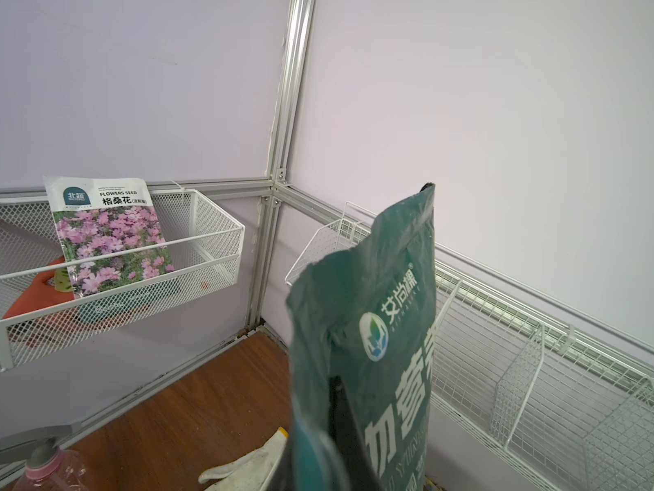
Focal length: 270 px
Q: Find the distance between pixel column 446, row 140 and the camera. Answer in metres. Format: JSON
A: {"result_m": 0.436}
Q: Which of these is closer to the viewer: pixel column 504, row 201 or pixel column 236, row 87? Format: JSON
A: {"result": "pixel column 504, row 201"}
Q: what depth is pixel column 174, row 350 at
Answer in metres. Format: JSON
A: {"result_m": 0.606}
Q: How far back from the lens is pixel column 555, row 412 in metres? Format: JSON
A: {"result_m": 0.430}
